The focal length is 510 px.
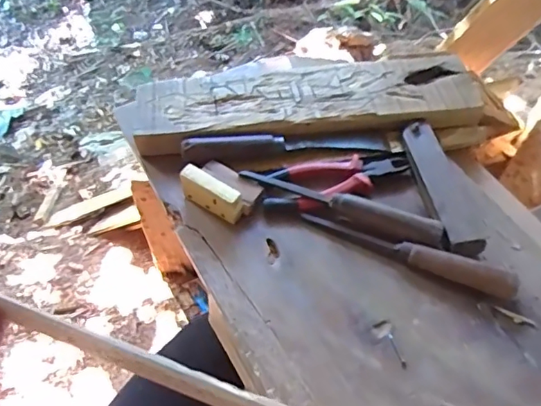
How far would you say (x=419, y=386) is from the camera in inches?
19.66

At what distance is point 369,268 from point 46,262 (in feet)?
4.572

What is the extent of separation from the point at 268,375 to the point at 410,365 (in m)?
0.139

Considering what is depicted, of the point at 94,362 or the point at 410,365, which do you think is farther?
the point at 94,362

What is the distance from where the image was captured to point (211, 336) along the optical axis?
26.73 inches

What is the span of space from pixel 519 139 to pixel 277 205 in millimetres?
547

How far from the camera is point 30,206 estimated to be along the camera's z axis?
2216mm

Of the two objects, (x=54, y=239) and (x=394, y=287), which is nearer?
(x=394, y=287)

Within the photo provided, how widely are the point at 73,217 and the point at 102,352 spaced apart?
1.596 m

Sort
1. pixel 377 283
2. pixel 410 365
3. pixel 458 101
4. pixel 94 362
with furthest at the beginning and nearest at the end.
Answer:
pixel 94 362 → pixel 458 101 → pixel 377 283 → pixel 410 365

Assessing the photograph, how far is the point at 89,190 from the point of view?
2064 millimetres

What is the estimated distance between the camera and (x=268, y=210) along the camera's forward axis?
61.5cm

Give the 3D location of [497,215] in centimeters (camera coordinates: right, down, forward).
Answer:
(26.6, 1.4, 62.1)

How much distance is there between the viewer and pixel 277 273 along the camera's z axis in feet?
1.887

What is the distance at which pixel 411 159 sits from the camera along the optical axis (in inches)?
25.86

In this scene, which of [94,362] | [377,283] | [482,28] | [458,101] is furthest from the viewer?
[94,362]

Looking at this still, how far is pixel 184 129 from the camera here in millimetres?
659

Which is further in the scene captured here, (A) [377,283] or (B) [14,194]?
(B) [14,194]

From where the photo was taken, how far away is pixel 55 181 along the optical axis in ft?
8.346

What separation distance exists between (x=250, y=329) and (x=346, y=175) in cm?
22.7

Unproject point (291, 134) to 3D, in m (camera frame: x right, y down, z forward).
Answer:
(0.028, -0.090, 0.669)

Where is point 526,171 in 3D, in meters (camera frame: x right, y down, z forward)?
(0.441, -0.054, 0.914)

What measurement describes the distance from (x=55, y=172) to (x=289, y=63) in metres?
2.199
